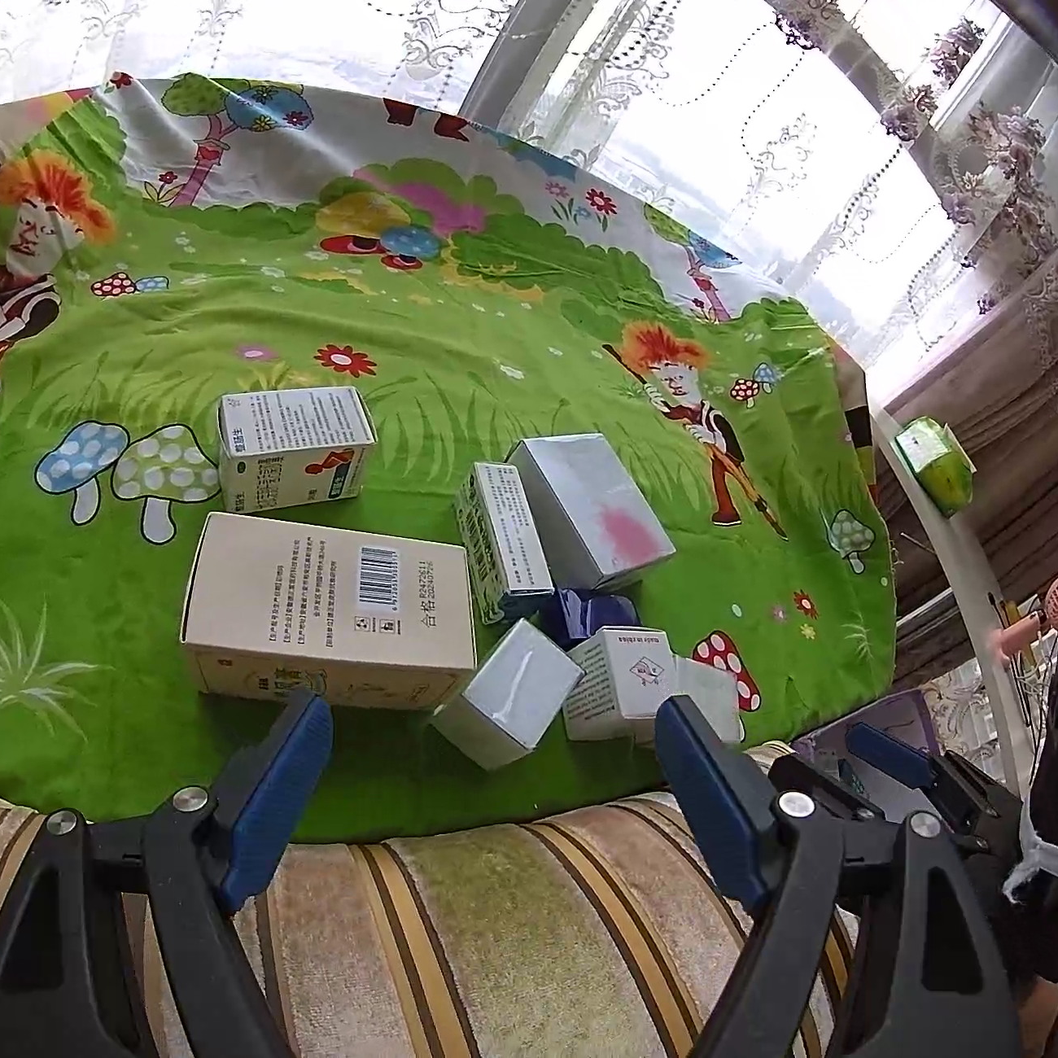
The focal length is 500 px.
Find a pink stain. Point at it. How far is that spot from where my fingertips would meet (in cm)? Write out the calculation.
Where the fingertips would meet: at (489, 693), depth ~ 13.1 cm
Pink stain: at (632, 538), depth ~ 26.0 cm
Forward = object depth - fingertip depth = 26.0 - 13.1 = 12.9 cm
Right of the fingertips ~ 7.6 cm
Down from the fingertips ~ -4.8 cm
Distance = sqrt(forward**2 + right**2 + down**2) = sqrt(12.9**2 + 7.6**2 + (-4.8)**2) = 15.7 cm
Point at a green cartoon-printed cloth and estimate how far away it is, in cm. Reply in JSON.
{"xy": [126, 255], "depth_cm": 25.4}
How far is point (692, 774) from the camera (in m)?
0.09
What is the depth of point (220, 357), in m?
0.25
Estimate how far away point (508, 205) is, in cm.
44.2
